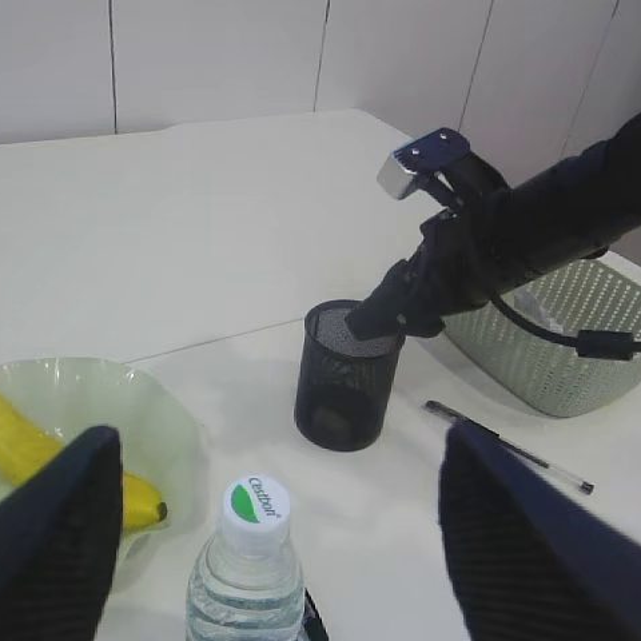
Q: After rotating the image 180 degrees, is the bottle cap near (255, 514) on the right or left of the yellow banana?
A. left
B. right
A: A. left
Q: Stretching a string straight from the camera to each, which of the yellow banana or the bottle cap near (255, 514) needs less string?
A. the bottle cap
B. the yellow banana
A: A. the bottle cap
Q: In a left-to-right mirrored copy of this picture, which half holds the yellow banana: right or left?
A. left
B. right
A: B. right
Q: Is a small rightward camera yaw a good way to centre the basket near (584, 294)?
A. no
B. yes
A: B. yes
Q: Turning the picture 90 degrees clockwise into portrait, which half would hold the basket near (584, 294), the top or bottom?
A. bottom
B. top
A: A. bottom
